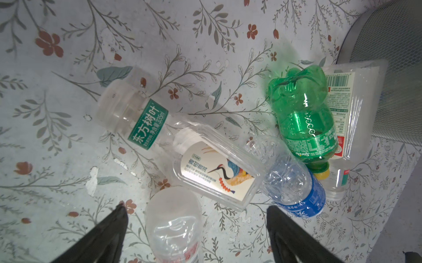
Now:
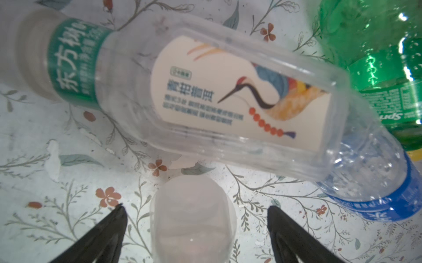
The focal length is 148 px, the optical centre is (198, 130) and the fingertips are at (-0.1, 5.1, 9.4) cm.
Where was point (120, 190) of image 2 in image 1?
[136, 201]
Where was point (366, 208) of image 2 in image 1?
[293, 208]
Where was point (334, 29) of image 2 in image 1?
[277, 97]
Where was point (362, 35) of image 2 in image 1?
[291, 104]
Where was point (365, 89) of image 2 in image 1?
[291, 138]
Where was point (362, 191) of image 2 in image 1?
[289, 199]
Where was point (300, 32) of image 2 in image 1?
[258, 98]
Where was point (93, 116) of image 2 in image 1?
[125, 150]
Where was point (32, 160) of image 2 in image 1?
[77, 181]
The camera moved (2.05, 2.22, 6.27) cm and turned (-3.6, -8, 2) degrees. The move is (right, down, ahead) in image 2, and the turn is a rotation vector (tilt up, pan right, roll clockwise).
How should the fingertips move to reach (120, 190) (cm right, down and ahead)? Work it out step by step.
Same point in image 1: (136, 201)
Lens distortion: small
Without the rotation = (136, 201) rotated by (3.6, 8, -2) degrees = (163, 189)
Disparity in x = 163 - 120 = 43 px
Pixels from centre = 163 - 198 = -35 px
Depth = (focal length × move right - pixels from centre × move ahead) / disparity = (148 × 2.05 - (-35) × 6.27) / 43 = (303.4 - (-219.45)) / 43 = 522.85 / 43 = 12.2 cm
Right of the camera ≈ -6.5 cm
Down from the camera ≈ 4.6 cm
From the fingertips = (right, down, depth) - fingertips = (-6.5, 4.6, 12.2) - (-0.1, 5.1, 9.4) = (-6.4, -0.5, 2.8) cm
Would closing now pinch that exact spot? no
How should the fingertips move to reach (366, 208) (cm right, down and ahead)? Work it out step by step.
Same point in image 1: (293, 208)
Lens distortion: small
Without the rotation = (293, 208) rotated by (3.6, 8, -2) degrees = (324, 200)
Disparity in x = 324 - 366 = -42 px
Pixels from centre = 324 - 198 = 126 px
Depth = (focal length × move right - pixels from centre × move ahead) / disparity = (148 × 2.05 - 126 × 6.27) / (-42) = (303.4 - 790.02) / (-42) = -486.62 / (-42) = 11.6 cm
Right of the camera ≈ 13.2 cm
Down from the camera ≈ 5.7 cm
From the fingertips = (right, down, depth) - fingertips = (13.2, 5.7, 11.6) - (-0.1, 5.1, 9.4) = (13.3, 0.6, 2.2) cm
Would closing now pinch that exact spot? no
